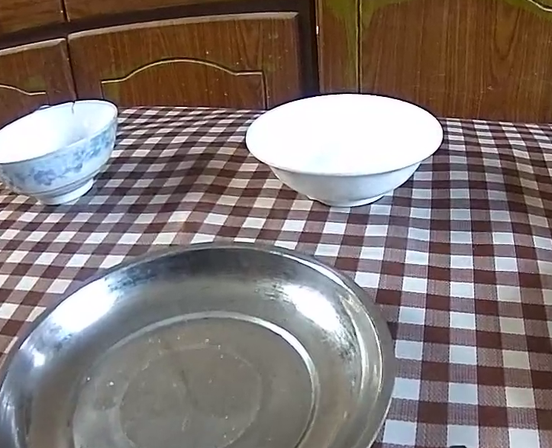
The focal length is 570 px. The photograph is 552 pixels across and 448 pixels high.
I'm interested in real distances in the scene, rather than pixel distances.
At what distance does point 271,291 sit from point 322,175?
0.096 meters

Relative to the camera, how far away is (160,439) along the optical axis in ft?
0.872

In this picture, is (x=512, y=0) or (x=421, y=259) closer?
(x=421, y=259)

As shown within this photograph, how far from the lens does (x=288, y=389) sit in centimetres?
28.6

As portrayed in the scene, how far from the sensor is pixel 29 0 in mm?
802

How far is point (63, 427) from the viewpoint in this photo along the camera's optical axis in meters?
0.278

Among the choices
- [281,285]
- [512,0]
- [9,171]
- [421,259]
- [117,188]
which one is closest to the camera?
[281,285]

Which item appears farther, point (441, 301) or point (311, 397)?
point (441, 301)

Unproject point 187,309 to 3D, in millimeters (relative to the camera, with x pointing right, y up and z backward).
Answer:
(-55, -51, -345)

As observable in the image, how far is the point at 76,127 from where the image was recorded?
539mm

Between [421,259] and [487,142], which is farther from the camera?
[487,142]

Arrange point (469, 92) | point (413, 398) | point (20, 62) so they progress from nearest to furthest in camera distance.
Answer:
point (413, 398), point (469, 92), point (20, 62)

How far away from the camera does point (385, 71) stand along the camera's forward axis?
2.303 ft

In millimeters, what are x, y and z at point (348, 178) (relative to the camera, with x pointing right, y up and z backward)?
(49, 31, -390)

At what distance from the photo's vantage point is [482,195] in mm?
437

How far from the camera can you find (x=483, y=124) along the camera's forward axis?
60.0 cm

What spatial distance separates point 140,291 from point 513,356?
226 millimetres

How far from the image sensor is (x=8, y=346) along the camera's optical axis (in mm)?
344

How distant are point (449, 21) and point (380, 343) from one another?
513 millimetres

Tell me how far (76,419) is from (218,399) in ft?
0.266

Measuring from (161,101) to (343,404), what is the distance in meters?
0.663

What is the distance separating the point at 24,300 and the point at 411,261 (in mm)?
275

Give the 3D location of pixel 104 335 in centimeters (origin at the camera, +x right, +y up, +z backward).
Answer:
(-10.5, -6.5, -33.1)
